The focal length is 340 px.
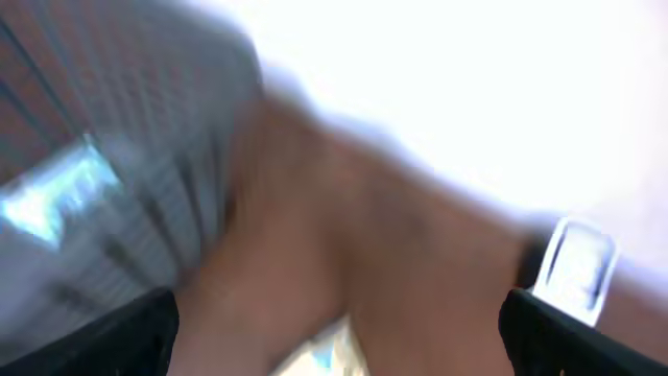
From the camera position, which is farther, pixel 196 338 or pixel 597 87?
pixel 196 338

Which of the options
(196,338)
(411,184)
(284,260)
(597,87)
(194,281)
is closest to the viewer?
(597,87)

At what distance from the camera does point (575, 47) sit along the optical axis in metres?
0.35

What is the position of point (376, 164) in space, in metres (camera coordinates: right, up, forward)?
(0.075, 0.046, 0.643)

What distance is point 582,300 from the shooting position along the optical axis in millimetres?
467

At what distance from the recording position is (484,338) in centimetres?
49.3

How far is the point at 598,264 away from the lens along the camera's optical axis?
1.688 feet

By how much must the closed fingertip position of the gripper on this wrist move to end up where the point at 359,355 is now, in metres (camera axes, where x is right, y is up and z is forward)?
(0.031, -0.187, 0.351)

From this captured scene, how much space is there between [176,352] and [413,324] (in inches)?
12.36

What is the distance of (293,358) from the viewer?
42.8cm

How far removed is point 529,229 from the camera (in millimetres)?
547

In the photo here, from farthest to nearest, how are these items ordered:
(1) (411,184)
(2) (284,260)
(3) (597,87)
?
(1) (411,184) → (2) (284,260) → (3) (597,87)

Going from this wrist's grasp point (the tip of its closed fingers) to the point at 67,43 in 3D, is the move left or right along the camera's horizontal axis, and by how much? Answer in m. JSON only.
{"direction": "left", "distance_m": 0.275}

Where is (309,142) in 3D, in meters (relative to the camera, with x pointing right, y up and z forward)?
(-0.052, 0.088, 0.652)

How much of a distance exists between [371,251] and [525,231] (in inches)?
10.22

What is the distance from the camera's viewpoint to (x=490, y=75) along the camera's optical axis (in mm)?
413

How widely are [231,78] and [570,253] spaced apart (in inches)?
21.41

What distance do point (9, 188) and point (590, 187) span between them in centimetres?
72.4

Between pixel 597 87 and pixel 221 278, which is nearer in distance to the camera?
pixel 597 87

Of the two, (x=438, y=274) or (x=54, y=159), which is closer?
(x=54, y=159)

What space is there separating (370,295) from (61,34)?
47.9 centimetres

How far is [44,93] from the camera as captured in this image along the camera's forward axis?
0.38 metres

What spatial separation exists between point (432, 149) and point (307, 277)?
0.886 ft

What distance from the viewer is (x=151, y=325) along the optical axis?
0.09 m

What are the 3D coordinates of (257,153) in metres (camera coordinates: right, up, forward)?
(-0.143, 0.064, 0.612)

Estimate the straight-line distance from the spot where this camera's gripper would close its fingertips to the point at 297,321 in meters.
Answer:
0.39

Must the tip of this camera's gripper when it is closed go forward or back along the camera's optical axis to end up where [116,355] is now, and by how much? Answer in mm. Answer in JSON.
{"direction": "back", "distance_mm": 20}
